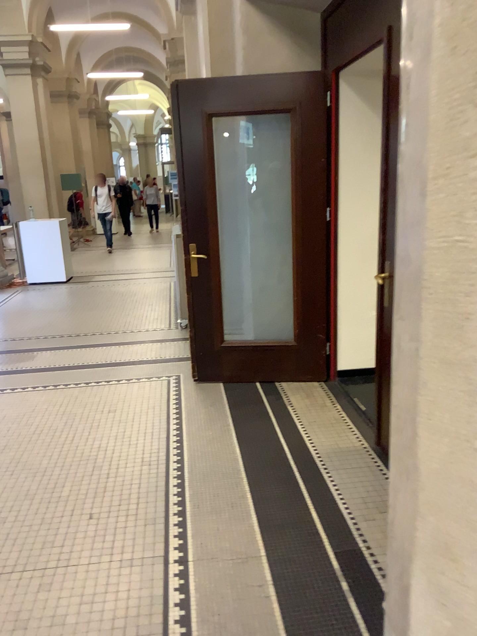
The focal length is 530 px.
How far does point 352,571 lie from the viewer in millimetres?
2078

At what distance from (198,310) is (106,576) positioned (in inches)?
82.3

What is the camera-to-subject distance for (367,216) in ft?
12.2

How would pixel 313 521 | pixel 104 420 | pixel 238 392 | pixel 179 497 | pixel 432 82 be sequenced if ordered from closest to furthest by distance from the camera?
pixel 432 82
pixel 313 521
pixel 179 497
pixel 104 420
pixel 238 392

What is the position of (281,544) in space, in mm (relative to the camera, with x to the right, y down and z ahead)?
(176, 974, 2250)

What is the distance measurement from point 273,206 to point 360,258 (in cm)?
74

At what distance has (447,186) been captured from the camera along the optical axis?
0.70 meters

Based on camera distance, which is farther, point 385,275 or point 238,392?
point 238,392

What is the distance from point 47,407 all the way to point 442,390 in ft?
11.3

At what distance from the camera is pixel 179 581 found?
2.06 m

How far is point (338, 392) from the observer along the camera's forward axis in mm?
3875

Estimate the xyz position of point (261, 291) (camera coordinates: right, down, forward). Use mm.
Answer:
(167, -199, 4113)

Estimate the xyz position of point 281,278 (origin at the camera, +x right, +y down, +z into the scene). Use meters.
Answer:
(0.32, -0.29, 4.05)

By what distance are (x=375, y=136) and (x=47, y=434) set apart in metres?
2.92

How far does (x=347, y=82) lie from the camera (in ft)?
11.3

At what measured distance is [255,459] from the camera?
293 centimetres

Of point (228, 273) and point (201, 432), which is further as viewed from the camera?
point (228, 273)

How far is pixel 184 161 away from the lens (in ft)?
12.0

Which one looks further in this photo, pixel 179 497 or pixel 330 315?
pixel 330 315

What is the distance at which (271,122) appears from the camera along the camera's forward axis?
376 centimetres

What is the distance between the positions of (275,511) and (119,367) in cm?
239

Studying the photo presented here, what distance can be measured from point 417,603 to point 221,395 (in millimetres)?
2945

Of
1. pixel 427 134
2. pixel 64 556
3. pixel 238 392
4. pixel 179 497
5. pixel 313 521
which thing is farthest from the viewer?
pixel 238 392
